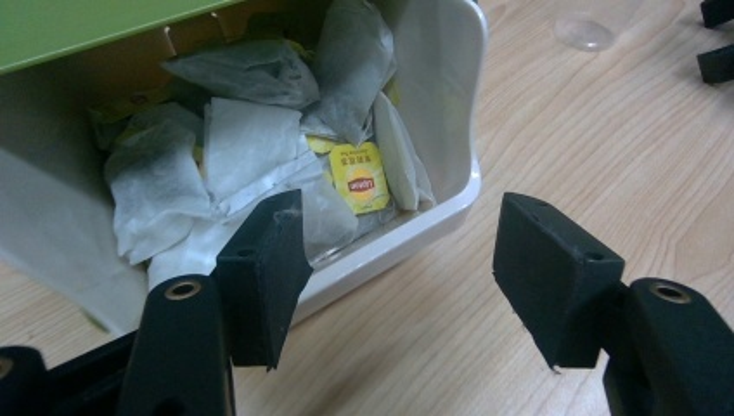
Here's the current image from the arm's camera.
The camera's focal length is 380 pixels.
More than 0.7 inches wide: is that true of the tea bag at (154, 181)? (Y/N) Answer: Y
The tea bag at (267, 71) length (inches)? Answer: About 2.0 inches
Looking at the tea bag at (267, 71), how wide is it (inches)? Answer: About 0.9 inches
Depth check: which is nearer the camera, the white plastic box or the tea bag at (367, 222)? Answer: The white plastic box
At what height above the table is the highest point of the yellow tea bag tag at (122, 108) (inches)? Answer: About 2.7 inches
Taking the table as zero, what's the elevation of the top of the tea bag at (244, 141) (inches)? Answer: About 3.0 inches
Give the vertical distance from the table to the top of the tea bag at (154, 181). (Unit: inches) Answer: About 2.8 inches
